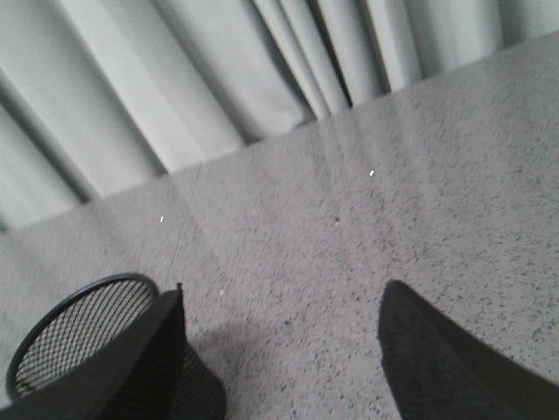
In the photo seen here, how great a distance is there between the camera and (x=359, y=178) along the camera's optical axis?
1.480ft

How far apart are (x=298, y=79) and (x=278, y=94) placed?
51 millimetres

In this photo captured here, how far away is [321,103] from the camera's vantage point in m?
0.63

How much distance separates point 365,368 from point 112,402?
8.99 inches

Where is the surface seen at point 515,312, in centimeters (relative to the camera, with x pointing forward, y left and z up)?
(26.2, -14.2, -6.8)

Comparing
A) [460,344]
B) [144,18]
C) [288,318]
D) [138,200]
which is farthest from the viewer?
[138,200]

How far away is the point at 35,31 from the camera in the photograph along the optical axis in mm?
567

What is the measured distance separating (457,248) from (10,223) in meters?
0.71

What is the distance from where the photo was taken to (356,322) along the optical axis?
30.1 centimetres

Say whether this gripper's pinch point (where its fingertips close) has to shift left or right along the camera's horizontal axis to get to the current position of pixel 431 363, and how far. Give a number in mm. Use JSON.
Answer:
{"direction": "right", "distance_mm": 27}

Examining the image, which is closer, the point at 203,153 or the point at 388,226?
the point at 388,226

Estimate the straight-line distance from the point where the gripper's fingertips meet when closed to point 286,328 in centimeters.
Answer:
21.3

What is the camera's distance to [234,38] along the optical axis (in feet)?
1.99

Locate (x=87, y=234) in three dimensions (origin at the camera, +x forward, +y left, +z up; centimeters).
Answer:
(58.9, 26.7, -4.6)

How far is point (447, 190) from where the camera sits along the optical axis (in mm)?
381

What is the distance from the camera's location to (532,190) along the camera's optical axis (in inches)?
13.46

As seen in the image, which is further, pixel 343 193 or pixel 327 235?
pixel 343 193

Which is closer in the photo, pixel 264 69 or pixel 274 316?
pixel 274 316

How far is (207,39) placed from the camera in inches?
24.04

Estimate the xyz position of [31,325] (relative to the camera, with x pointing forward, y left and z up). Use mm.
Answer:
(457, 267, -131)

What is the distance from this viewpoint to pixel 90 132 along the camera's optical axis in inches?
24.86

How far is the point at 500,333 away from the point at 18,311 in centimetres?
49.0

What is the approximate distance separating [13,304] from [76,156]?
23.5 cm

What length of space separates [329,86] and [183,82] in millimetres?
206

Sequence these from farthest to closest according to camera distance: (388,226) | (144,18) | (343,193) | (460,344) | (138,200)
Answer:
(138,200)
(144,18)
(343,193)
(388,226)
(460,344)

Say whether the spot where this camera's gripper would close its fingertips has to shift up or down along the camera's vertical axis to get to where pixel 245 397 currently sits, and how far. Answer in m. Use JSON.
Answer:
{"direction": "down", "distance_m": 0.098}

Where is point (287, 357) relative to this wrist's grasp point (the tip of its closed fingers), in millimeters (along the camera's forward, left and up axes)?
(182, -3, -77)
